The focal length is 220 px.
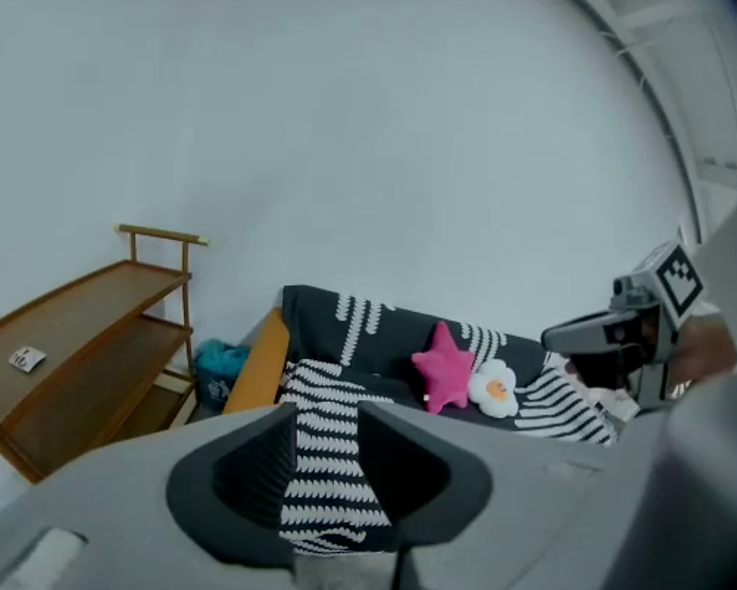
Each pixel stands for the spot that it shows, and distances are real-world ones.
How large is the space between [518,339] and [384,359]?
0.825m

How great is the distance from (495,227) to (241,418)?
109.0 centimetres

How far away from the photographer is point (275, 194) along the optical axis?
709 mm

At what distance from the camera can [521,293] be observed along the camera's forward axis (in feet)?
3.530

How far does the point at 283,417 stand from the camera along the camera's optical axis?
0.083 meters

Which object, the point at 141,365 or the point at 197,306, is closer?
the point at 141,365

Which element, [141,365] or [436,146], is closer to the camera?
[141,365]

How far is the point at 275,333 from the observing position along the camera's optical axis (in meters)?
0.711

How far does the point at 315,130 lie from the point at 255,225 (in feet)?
1.342

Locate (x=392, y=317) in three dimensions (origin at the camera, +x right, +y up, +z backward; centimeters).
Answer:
(9.9, -9.2, -92.9)

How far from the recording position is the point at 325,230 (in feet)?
2.601

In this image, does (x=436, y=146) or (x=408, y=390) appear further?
(x=408, y=390)

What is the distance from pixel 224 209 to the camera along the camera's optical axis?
686 millimetres

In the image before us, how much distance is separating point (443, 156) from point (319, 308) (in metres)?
0.753

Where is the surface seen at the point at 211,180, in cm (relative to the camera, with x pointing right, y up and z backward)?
(-56.1, 42.7, -63.3)

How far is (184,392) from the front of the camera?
0.693m

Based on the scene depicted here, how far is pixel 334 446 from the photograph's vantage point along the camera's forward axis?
0.552 meters

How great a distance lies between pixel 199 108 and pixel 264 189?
414mm

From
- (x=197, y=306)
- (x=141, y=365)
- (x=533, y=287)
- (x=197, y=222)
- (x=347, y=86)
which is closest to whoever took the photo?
(x=141, y=365)

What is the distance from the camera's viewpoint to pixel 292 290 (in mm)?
824

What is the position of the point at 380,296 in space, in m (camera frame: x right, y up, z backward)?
(0.050, -0.006, -0.932)

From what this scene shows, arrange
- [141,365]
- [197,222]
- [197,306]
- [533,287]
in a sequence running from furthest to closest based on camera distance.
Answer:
[533,287], [197,306], [197,222], [141,365]

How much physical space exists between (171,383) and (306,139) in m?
1.180
